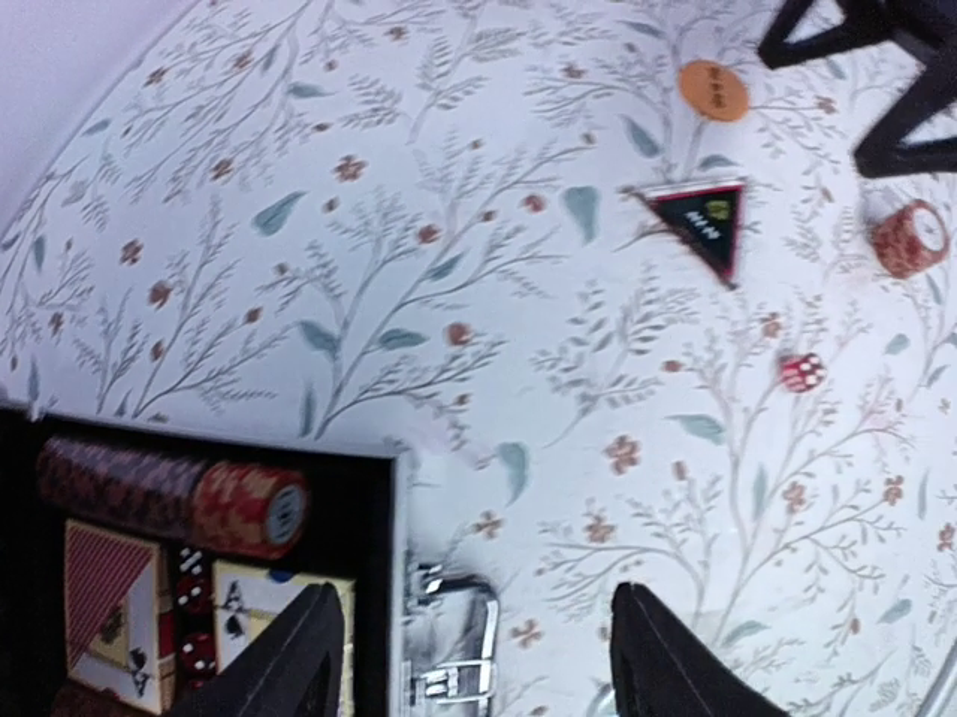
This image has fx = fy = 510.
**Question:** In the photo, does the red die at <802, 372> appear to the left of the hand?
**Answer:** no

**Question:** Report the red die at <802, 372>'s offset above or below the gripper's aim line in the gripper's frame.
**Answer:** The gripper should go 0.8 inches down.

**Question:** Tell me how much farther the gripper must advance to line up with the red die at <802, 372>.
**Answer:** Around 5.4 inches forward.

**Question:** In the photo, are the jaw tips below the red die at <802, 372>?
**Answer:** Yes.

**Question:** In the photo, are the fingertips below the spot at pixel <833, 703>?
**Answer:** No.

